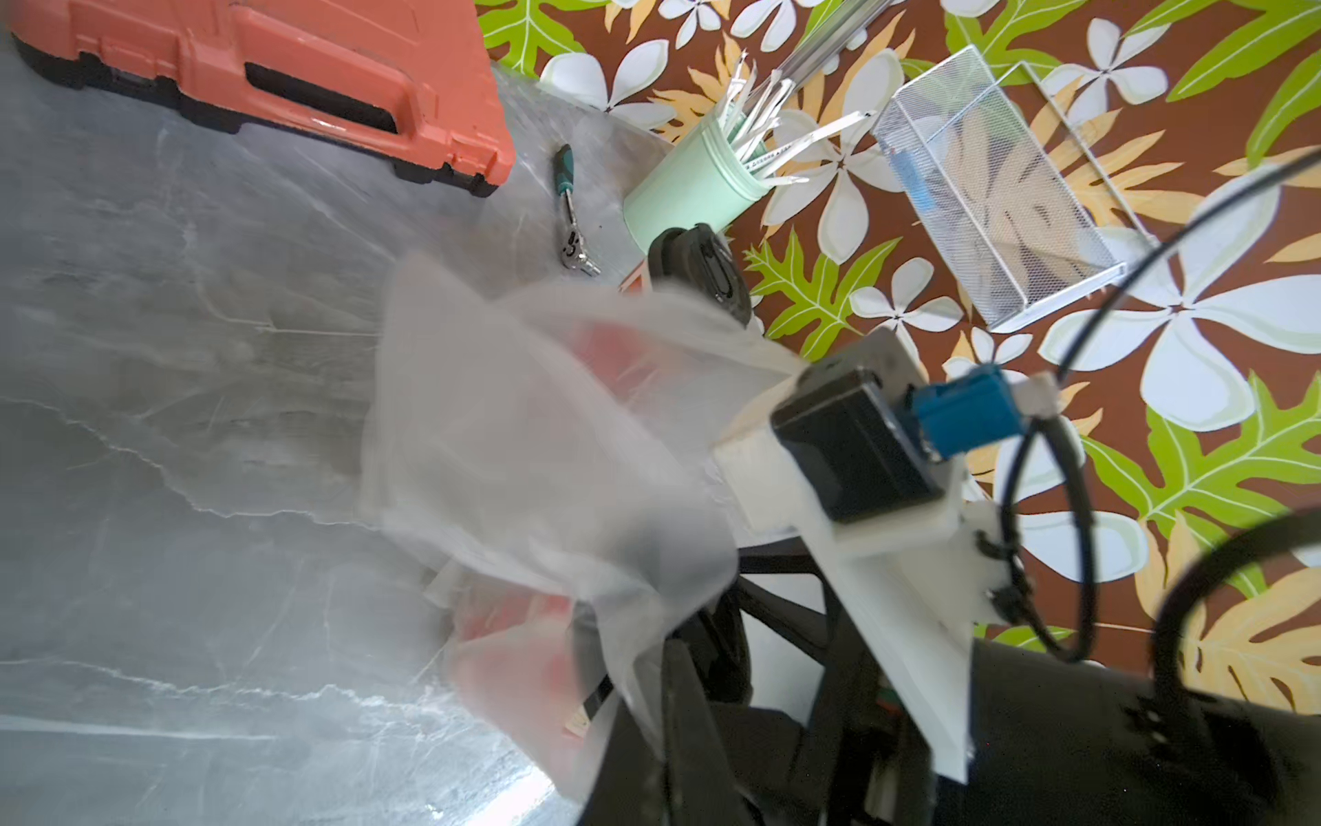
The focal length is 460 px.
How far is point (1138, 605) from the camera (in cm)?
52.1
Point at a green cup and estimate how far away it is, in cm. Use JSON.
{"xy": [699, 187], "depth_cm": 51.1}
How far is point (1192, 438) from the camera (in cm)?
48.1
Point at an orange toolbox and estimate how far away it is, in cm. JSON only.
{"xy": [373, 76], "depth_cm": 33.1}
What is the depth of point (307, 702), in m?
0.239
